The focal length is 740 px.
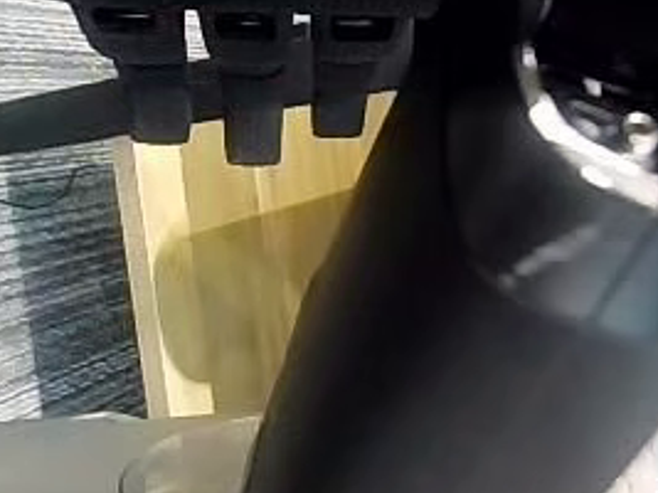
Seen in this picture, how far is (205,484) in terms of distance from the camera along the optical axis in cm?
13.0

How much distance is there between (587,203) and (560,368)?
15 mm

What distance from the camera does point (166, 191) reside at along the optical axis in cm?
32.8

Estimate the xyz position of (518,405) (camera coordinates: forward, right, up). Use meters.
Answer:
(0.061, 0.015, -0.012)

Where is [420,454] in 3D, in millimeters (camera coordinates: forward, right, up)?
(67, 8, -18)

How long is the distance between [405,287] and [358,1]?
0.04 m

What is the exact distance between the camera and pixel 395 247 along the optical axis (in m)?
0.06

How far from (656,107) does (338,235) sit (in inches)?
1.19

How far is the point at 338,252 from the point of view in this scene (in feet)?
0.23

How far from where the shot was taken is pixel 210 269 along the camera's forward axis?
34.3cm

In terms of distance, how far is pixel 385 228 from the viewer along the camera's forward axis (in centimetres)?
6.1

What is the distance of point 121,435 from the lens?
0.466 ft

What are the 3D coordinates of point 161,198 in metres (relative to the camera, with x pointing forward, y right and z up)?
(0.327, -0.074, 0.022)

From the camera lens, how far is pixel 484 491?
6.8cm

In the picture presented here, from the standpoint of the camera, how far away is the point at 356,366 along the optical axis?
0.07 metres
